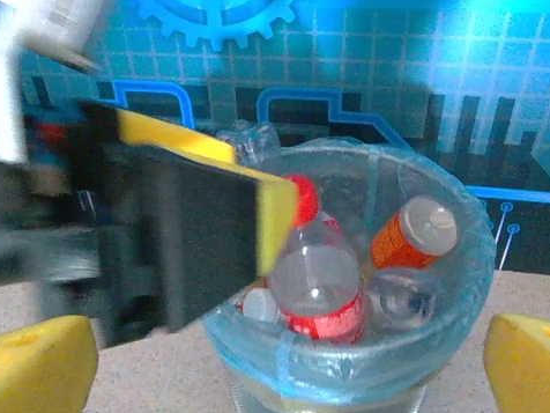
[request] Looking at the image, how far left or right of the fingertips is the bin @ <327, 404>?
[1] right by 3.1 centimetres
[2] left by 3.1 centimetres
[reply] [1]
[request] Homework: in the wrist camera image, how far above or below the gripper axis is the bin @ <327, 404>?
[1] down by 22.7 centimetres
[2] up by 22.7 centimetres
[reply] [1]
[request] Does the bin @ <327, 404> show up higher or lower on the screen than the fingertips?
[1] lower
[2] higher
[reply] [1]
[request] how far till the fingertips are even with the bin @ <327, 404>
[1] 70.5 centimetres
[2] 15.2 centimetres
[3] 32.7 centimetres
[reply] [2]
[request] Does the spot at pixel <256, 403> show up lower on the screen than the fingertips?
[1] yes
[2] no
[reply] [1]
